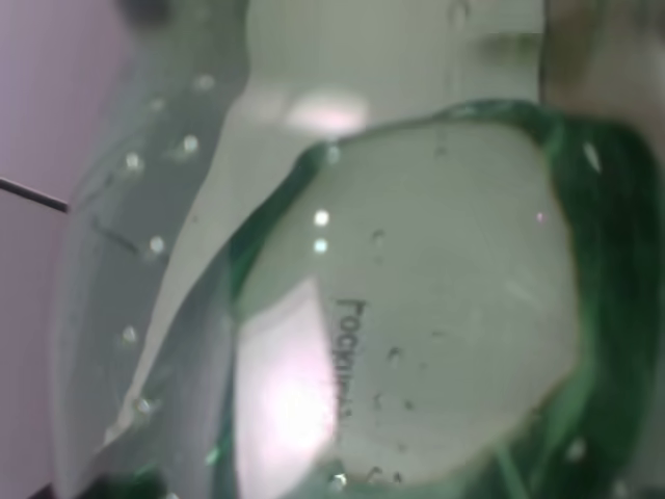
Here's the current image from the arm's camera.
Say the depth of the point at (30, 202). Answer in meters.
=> Close to 0.419 m.
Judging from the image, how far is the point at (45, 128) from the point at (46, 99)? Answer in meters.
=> Just about 0.019 m.
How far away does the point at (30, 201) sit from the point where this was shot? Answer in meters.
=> 0.419 m from the camera.
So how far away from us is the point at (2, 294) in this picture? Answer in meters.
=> 0.410 m.
